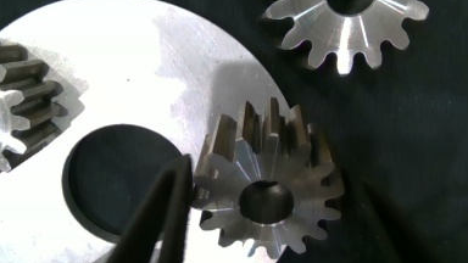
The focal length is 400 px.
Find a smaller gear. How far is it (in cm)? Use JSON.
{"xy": [263, 186], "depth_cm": 11.4}
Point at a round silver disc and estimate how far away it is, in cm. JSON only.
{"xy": [76, 259], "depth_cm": 16.4}
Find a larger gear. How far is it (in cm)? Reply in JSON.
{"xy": [347, 9], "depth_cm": 12.4}
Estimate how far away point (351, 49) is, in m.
0.117
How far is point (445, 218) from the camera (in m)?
0.174
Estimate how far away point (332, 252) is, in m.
0.177
